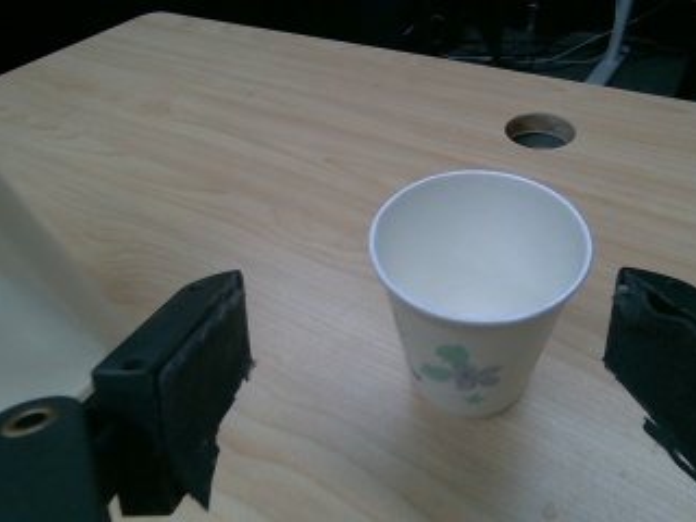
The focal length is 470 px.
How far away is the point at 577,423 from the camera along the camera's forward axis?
18.6 cm

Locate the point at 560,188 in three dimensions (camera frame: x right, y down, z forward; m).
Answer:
(0.133, -0.046, 0.287)

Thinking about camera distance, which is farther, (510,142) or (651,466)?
(510,142)

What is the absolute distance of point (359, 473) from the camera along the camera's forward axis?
0.612 feet

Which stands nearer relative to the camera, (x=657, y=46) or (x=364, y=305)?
(x=364, y=305)

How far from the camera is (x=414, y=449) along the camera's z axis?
18.9 centimetres

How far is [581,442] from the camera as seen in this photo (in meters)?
0.180

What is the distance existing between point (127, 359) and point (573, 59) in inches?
79.33

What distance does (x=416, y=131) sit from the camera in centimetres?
35.3

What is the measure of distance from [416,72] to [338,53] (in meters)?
0.095

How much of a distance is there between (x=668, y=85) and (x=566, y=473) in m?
1.803

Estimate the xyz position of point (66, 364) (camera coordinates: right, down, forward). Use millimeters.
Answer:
(-130, 48, 229)

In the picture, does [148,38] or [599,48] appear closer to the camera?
[148,38]

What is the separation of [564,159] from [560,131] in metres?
0.044

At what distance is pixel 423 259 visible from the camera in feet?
0.612

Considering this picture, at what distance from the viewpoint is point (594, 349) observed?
207 millimetres

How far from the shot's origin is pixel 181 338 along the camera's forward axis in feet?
0.235
